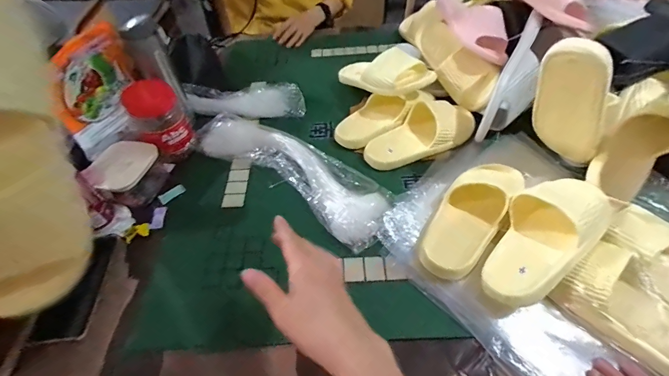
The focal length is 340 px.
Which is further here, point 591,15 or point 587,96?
point 591,15

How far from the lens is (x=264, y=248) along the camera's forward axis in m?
0.56

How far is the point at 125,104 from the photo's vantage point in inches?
25.41

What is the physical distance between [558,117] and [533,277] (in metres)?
0.26

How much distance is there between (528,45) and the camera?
620mm

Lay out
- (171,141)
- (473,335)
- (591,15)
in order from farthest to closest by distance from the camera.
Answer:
(591,15)
(171,141)
(473,335)

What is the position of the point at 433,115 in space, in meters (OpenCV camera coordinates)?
(0.191, -0.140, 0.667)

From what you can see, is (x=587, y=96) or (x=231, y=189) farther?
(x=231, y=189)

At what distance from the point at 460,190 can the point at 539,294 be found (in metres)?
0.18

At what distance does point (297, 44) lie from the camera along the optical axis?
0.98 metres

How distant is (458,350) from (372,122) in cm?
43.8

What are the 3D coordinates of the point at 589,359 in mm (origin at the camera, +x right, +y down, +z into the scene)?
(314, 211, 424)

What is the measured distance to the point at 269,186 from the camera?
2.051 ft

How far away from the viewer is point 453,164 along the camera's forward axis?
63.3cm

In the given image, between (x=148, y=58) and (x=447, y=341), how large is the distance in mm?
705

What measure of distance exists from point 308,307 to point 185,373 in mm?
268

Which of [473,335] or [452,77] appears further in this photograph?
[452,77]

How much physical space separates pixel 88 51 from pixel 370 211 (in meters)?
0.54

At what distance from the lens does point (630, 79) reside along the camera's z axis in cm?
57.8

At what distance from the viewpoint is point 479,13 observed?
0.68 meters

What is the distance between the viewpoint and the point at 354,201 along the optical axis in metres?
0.55

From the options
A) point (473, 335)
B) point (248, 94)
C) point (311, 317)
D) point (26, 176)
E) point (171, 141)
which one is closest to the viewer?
point (311, 317)

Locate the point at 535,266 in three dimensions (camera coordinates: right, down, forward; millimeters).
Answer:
(257, 101, 440)
